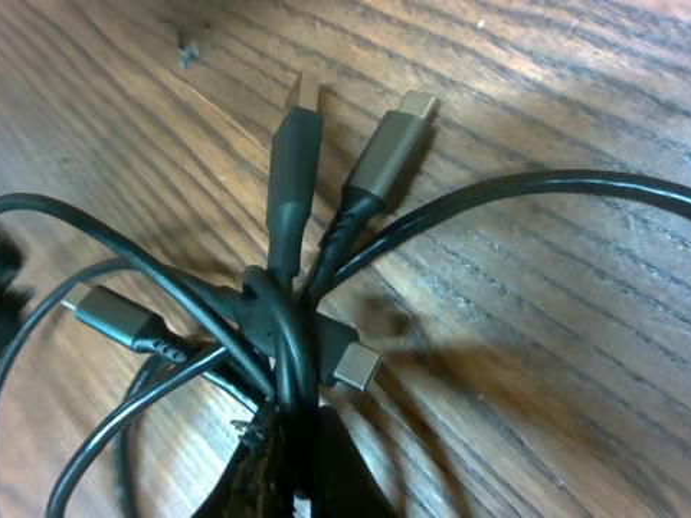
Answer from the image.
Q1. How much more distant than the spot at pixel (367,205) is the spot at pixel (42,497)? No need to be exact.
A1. around 6 centimetres

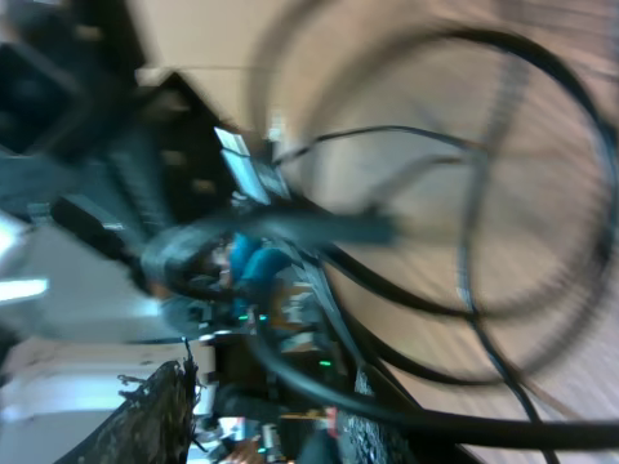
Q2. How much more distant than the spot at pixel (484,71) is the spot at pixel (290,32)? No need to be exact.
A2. around 39 centimetres

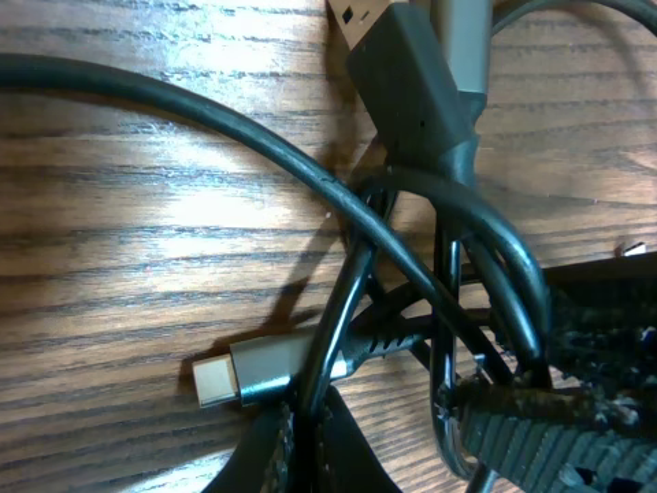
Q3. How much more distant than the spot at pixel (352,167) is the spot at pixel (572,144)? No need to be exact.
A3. around 4 centimetres

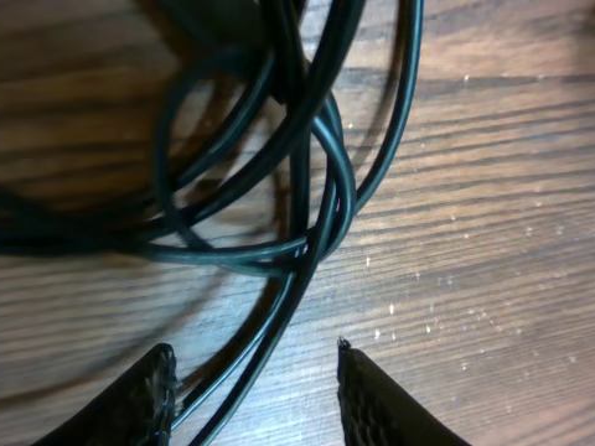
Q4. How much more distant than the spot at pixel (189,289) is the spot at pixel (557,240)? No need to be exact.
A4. around 3 centimetres

